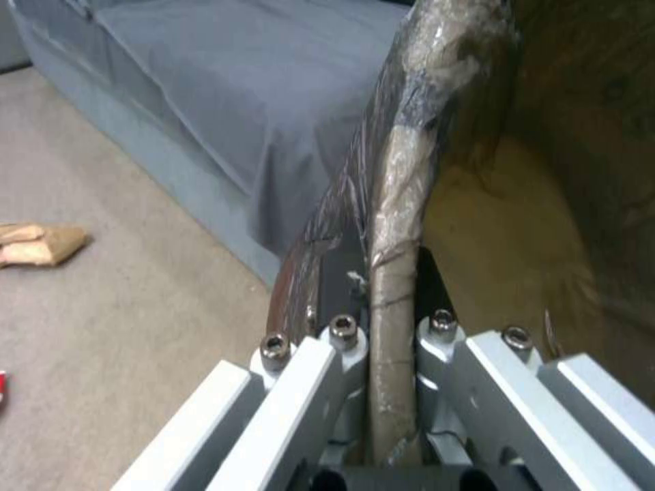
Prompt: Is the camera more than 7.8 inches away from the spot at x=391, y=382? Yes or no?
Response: no

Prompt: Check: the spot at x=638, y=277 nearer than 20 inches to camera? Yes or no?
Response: yes

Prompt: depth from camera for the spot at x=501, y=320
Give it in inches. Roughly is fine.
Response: about 8 inches

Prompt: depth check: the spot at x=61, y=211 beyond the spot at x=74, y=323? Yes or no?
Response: yes

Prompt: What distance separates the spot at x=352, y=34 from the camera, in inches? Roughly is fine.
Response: about 25 inches

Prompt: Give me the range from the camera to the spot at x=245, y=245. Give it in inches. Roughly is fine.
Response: about 26 inches

